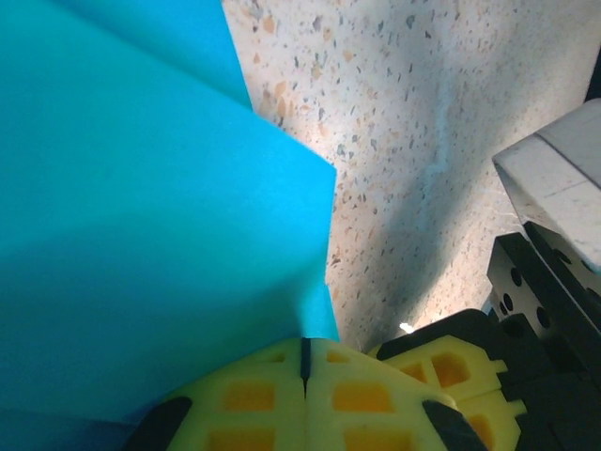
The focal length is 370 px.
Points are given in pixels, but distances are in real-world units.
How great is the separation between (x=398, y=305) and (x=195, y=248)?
0.109 meters

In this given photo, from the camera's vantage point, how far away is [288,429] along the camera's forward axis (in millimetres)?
55

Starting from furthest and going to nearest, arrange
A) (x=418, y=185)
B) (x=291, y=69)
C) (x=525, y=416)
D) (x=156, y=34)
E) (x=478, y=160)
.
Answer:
(x=478, y=160)
(x=418, y=185)
(x=525, y=416)
(x=291, y=69)
(x=156, y=34)

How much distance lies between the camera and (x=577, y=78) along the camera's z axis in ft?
1.185

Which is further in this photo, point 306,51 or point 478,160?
point 478,160

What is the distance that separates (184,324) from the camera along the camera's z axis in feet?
0.203

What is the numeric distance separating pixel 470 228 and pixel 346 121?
0.478ft

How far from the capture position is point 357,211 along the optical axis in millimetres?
101

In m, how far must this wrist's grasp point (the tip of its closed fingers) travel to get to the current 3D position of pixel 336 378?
0.024

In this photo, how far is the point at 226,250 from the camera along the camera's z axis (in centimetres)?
6.4

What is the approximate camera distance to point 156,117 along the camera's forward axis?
0.048 meters

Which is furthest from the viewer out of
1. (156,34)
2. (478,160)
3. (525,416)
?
(478,160)

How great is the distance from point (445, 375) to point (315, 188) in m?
0.078

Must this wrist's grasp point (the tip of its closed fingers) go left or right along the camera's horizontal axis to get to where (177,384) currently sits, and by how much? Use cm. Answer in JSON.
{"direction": "left", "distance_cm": 2.3}

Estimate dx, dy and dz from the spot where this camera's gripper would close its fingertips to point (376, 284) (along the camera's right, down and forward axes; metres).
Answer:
(0.024, -0.014, 0.031)

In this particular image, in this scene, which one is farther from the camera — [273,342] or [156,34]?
[273,342]

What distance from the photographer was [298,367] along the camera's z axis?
0.243 feet

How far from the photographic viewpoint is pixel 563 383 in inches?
3.72

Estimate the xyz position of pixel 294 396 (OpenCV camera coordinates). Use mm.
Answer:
(-1, 30, 64)

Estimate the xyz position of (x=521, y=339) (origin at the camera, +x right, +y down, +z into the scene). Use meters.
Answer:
(0.066, 0.034, 0.108)

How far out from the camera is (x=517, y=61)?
0.593ft

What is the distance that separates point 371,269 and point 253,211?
6.4 cm

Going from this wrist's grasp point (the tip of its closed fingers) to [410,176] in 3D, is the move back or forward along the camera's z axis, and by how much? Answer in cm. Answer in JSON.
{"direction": "forward", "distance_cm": 2.8}

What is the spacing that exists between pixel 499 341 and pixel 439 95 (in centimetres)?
8.0

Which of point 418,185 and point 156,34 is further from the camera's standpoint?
point 418,185

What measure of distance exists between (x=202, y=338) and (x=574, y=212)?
0.069 metres

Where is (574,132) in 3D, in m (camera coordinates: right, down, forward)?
(0.053, -0.018, 0.070)
